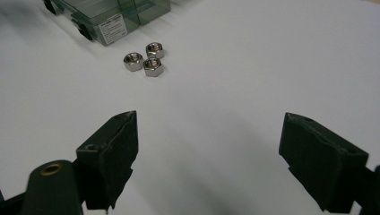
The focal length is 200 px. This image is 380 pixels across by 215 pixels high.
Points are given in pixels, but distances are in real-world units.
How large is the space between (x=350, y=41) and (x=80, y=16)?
0.343 meters

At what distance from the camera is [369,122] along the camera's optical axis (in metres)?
0.177

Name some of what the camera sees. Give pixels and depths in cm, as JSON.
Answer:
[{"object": "label", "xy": [110, 27], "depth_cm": 25.9}]

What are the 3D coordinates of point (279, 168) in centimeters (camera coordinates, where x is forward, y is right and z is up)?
(15.9, 7.3, -5.0)

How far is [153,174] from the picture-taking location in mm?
163

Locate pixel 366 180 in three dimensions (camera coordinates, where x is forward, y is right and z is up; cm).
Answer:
(6.2, 5.7, -2.3)

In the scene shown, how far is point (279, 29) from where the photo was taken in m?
0.268

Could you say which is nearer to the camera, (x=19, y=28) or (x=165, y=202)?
(x=165, y=202)

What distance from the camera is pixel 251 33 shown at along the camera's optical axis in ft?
0.877

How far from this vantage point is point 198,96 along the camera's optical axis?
21.0 centimetres

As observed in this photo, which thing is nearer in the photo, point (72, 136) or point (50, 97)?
point (72, 136)

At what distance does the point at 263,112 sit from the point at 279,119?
0.052 feet

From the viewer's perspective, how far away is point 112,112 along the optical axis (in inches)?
8.06

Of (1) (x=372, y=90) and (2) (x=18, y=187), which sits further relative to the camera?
(1) (x=372, y=90)

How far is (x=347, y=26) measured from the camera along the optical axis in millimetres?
261

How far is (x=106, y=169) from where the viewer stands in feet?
0.220

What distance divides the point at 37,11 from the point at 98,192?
1.405ft

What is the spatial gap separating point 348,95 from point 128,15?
0.281m
